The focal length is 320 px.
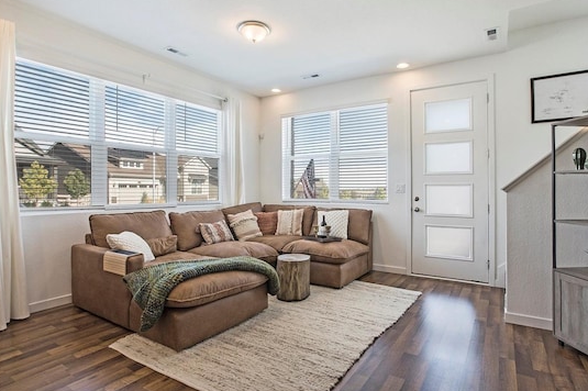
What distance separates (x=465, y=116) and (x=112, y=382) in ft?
14.1

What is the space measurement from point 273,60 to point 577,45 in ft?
10.9

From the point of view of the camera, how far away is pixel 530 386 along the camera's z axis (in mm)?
1786

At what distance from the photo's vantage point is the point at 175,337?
226cm

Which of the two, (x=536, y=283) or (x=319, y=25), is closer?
(x=536, y=283)

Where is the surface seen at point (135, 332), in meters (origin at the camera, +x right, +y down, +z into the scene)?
(-1.23, 1.07, 2.58)

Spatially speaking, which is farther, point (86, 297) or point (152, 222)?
point (152, 222)

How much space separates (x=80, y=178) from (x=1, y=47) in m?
1.27

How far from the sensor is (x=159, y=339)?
7.78 ft

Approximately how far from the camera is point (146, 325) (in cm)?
222

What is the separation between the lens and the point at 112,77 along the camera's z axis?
11.9 ft

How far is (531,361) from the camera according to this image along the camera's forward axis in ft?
6.71

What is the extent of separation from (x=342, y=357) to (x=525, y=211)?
1.95 m

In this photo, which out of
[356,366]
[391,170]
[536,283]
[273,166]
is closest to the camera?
[356,366]

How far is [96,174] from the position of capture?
3.54 meters

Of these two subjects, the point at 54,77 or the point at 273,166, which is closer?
the point at 54,77

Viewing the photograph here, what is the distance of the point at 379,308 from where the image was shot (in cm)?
303

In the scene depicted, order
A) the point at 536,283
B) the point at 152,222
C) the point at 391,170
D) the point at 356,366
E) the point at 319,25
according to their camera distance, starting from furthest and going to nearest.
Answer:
the point at 391,170 > the point at 152,222 > the point at 319,25 > the point at 536,283 > the point at 356,366

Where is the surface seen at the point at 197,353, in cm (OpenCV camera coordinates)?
(-66, 108, 224)

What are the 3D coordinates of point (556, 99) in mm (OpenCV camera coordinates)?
(2842, -1040, 3305)

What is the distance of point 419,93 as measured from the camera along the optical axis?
4182 millimetres

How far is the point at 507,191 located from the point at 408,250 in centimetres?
179

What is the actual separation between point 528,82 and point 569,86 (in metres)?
0.38
